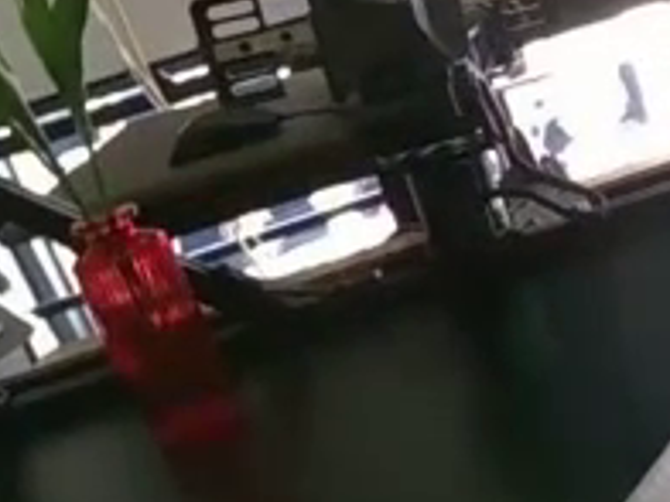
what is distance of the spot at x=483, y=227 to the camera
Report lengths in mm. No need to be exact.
749 mm
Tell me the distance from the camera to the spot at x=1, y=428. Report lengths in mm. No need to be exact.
801 mm
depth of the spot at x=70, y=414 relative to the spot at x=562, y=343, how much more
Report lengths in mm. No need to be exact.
200 mm
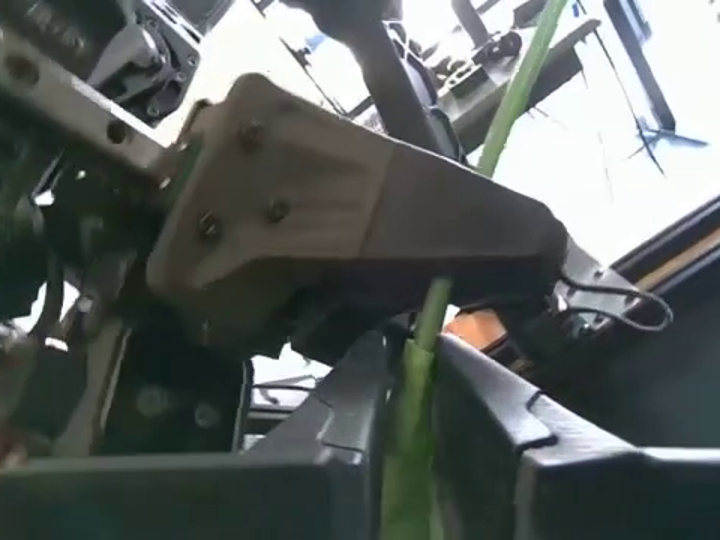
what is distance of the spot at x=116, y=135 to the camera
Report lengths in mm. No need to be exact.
110 mm
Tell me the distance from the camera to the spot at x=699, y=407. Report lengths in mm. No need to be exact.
319 mm
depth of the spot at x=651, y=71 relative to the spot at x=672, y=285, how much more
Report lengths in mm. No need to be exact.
1761 mm
